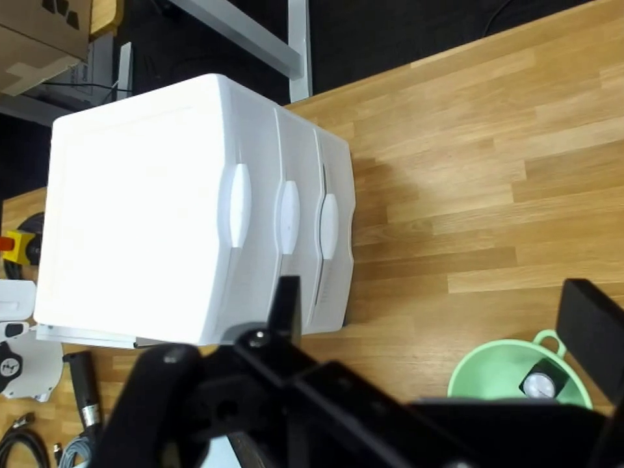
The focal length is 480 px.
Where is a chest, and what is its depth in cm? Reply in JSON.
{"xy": [136, 207], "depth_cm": 54.7}
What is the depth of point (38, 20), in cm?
98.3
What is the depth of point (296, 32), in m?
1.745
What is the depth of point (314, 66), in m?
1.730
